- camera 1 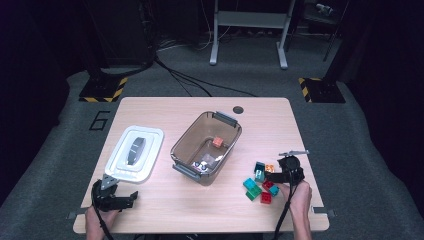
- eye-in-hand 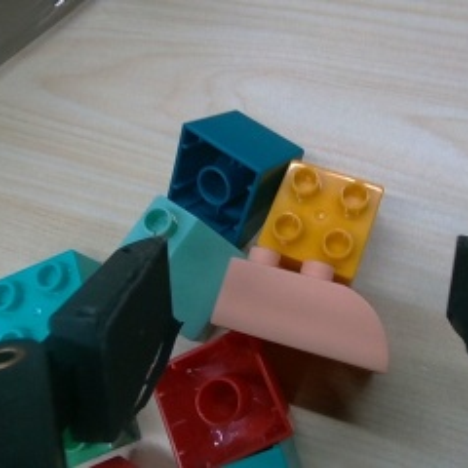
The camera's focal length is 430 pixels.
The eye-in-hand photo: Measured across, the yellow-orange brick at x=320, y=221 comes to 1.2 inches.
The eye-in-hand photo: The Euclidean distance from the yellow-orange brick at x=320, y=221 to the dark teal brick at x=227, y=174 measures 1.3 inches.
